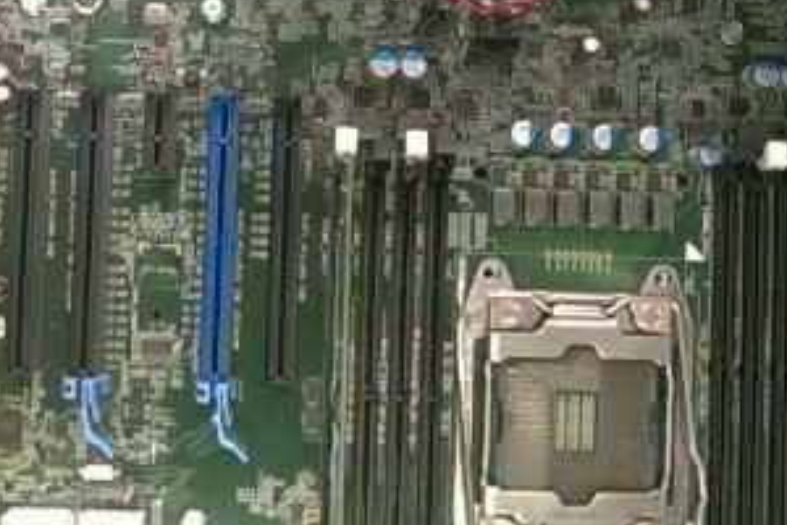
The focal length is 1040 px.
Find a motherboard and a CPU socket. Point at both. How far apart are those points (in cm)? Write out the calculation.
Motherboard: pixel (279, 279), depth ≈ 33.6 cm
CPU socket: pixel (575, 381), depth ≈ 33.5 cm
Difference across the image ≈ 10.2 cm
Depth difference = 33.6 - 33.5 = 0.1 cm
Total distance = sqrt(difference across the image^2 + depth difference^2) = sqrt(10.2^2 + 0.1^2) = 10.2 cm
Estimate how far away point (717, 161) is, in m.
0.337
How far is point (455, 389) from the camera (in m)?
0.336
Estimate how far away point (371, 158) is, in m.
0.326
